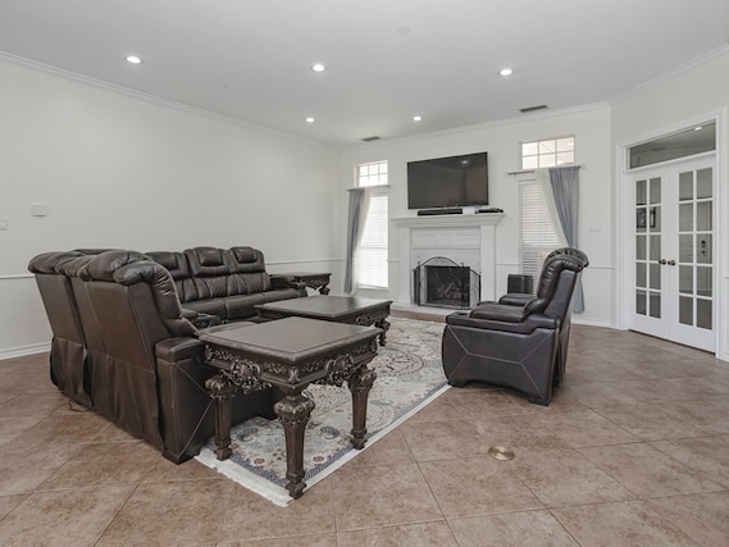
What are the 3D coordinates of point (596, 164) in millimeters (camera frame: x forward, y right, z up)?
(5541, 3158, 1480)

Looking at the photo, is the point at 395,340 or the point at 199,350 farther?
the point at 395,340

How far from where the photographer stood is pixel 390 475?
2.08 metres

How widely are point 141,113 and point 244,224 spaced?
6.56 feet

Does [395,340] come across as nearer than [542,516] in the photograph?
No

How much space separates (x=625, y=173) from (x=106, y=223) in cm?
643

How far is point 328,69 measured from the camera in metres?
4.48

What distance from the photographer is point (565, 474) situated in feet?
6.78

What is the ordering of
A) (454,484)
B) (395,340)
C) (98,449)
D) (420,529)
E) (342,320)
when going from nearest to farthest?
(420,529) < (454,484) < (98,449) < (342,320) < (395,340)

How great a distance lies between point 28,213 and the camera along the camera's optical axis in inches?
171

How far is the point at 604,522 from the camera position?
1709 mm

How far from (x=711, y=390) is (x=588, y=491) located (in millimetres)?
2102

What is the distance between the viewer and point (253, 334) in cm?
216

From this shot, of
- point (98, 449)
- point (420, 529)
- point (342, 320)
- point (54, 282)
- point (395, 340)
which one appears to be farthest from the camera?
point (395, 340)

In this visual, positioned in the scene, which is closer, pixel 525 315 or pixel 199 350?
pixel 199 350

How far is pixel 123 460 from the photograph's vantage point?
2.25 meters

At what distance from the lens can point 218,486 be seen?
1996 millimetres

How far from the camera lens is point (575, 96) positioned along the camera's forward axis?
5.26m

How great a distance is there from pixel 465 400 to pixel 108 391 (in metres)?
2.43

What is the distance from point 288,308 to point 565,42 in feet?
12.1

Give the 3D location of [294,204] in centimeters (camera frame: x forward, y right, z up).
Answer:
(732, -124, 123)

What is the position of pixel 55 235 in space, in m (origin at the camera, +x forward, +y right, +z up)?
(4.54, -3.35, 0.42)

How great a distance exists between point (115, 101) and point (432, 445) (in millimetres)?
5234
